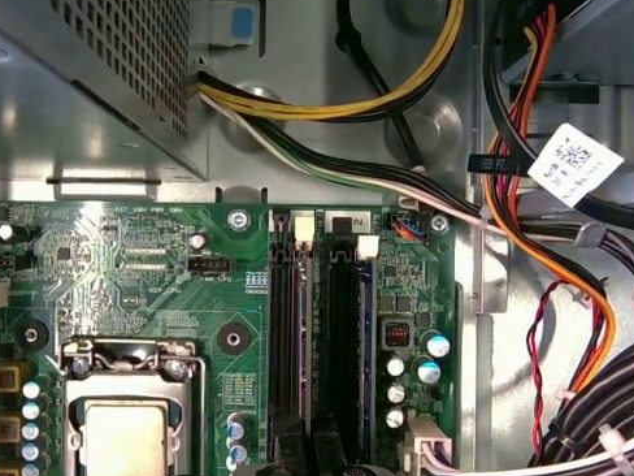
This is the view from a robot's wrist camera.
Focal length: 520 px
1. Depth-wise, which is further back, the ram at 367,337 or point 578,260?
Point 578,260
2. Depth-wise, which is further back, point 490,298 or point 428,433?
Point 490,298
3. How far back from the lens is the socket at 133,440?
7.0 inches
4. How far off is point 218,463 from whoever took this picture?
7.3 inches
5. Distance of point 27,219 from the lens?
7.2 inches
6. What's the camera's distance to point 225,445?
7.3 inches
